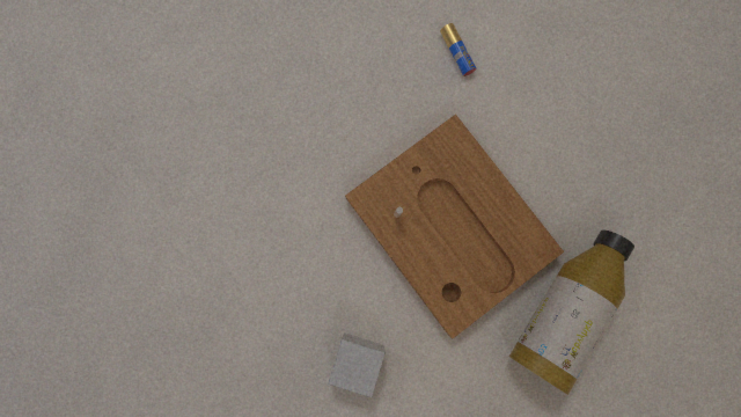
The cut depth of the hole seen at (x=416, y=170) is 0.6 cm.
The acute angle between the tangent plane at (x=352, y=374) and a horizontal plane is 0 degrees.
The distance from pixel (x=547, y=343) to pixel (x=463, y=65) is 25.9 cm.
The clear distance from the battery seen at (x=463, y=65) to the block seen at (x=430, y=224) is 4.3 cm.
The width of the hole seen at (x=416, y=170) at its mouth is 0.8 cm.
